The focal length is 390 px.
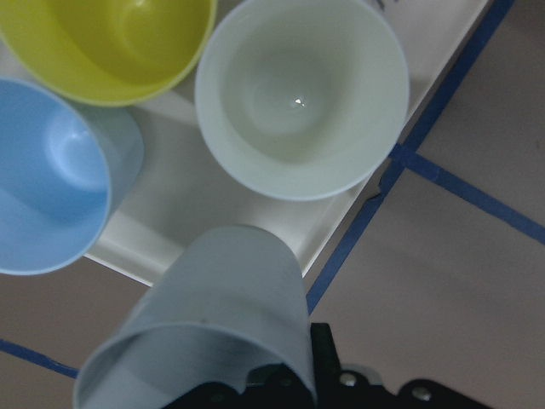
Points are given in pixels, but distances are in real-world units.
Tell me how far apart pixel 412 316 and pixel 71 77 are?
244mm

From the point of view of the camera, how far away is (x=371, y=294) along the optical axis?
0.263 m

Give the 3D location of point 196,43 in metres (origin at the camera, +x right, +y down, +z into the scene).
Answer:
(-0.041, -0.085, 0.206)

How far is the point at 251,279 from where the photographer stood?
0.133 m

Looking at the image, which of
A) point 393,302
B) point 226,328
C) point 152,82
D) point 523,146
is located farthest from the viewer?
point 393,302

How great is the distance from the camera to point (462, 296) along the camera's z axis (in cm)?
26.7

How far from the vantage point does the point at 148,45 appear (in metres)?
0.206

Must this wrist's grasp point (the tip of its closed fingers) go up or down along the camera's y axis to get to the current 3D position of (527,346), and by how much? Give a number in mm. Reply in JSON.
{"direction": "down", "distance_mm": 44}

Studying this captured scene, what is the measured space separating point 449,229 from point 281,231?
0.107 m

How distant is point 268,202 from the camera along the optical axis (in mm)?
238

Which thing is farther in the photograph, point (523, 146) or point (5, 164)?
point (523, 146)

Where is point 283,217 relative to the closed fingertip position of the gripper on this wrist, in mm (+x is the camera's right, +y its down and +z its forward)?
(-7, -50, 82)

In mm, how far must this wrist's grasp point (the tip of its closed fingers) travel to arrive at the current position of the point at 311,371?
41

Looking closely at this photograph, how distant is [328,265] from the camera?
0.255m

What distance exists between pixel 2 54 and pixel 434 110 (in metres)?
0.236

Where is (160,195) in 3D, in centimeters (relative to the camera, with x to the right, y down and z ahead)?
(-6.8, -0.6, 23.4)

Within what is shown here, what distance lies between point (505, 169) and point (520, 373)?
159 millimetres

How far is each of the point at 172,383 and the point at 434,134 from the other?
0.628ft

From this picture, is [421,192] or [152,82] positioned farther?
[421,192]

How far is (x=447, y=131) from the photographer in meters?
0.233

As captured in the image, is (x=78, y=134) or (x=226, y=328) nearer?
(x=226, y=328)

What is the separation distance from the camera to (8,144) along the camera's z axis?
187 mm

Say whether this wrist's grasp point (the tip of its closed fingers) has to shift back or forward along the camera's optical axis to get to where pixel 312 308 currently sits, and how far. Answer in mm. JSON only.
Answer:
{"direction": "forward", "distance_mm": 104}

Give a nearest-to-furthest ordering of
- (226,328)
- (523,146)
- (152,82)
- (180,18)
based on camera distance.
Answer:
(226,328) → (152,82) → (180,18) → (523,146)

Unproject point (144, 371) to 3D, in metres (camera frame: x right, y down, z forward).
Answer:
(-0.050, 0.063, 0.150)

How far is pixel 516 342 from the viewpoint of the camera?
0.281m

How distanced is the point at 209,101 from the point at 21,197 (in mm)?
113
